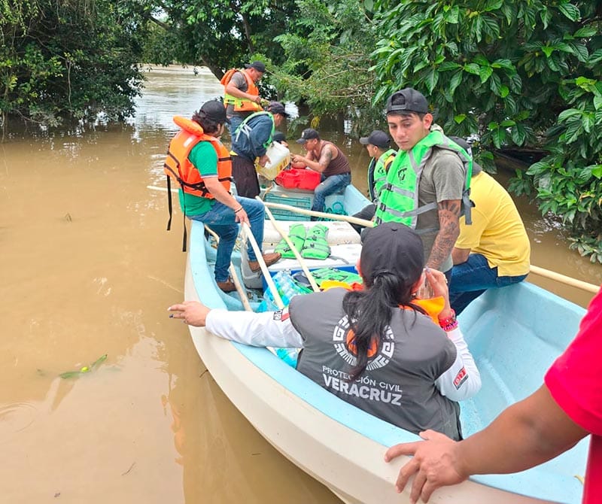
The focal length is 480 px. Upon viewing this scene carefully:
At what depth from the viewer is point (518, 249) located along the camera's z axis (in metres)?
2.68

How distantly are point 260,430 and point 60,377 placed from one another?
1693 millimetres

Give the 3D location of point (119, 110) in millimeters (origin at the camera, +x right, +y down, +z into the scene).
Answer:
(-4309, -3346, 11414)

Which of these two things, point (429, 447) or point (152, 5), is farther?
point (152, 5)

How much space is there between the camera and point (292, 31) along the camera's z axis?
37.0ft

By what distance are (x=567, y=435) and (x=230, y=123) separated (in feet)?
18.5

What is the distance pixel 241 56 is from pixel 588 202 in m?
10.7

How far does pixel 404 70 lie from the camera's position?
5.20 meters

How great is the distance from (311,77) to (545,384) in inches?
346

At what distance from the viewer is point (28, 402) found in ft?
9.65

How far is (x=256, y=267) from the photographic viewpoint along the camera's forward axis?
12.1ft

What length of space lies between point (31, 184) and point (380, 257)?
739 centimetres

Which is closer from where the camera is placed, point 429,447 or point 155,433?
point 429,447

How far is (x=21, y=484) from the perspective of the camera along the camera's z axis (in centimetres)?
239

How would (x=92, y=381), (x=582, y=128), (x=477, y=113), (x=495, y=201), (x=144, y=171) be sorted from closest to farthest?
(x=495, y=201)
(x=92, y=381)
(x=582, y=128)
(x=477, y=113)
(x=144, y=171)

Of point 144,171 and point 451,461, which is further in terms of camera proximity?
point 144,171

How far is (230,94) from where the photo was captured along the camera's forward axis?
596 centimetres

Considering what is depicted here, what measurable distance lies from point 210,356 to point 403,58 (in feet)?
13.3

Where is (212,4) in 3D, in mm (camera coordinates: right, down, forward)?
(-2038, -5697, 11094)

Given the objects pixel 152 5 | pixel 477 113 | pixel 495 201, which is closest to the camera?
pixel 495 201

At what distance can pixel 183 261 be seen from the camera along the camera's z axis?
5.11m

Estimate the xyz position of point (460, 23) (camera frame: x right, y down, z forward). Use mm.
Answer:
(1568, -2250, 4742)

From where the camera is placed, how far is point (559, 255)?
5.59 meters
